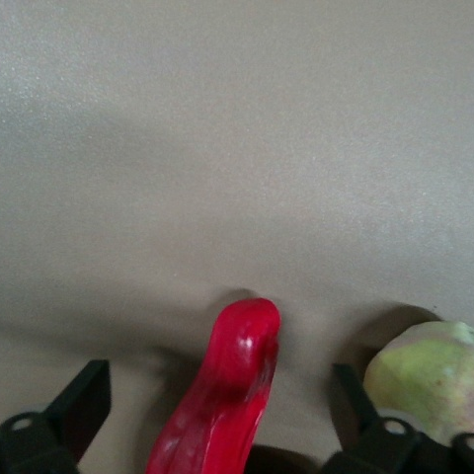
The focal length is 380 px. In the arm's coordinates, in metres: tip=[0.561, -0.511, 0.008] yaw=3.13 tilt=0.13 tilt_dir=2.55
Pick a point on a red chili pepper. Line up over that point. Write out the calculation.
Red chili pepper: at (222, 395)
Going straight down, the gripper lands at: (221, 385)
Gap right in the image ~ 0.000 m
Gap up in the image ~ 0.006 m, after correcting for the viewing angle (in raw pixels, the point is below the landing spot)
Image right, in the arm's axes = (cos(yaw), sin(yaw)) = (cos(3.13), sin(3.13)) = (-1.000, 0.012)
Image up, in the arm's axes = (-sin(yaw), cos(yaw)) = (-0.012, -1.000)
Move = gap right * image right + gap up * image up = 0.000 * (-1.000, 0.012) + 0.006 * (-0.012, -1.000) = (0.000, -0.006) m
Goal = tip + move = (0.561, -0.511) + (0.000, -0.006) = (0.561, -0.517) m
Length of the move = sqrt(0.000**2 + (-0.006)**2) = 0.006 m
Lined up before the move (within 0.02 m)? 0.006 < 0.02, so yes
